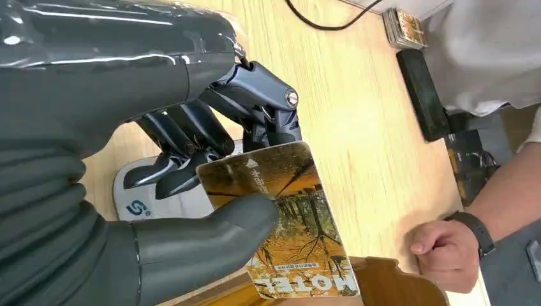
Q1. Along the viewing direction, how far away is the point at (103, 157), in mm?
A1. Looks like 194 mm.

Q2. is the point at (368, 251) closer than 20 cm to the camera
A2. No.

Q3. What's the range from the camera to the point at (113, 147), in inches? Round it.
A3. The point at (113, 147) sits about 8 in away.

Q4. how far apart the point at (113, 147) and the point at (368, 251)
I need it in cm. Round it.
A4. Looks like 30 cm.

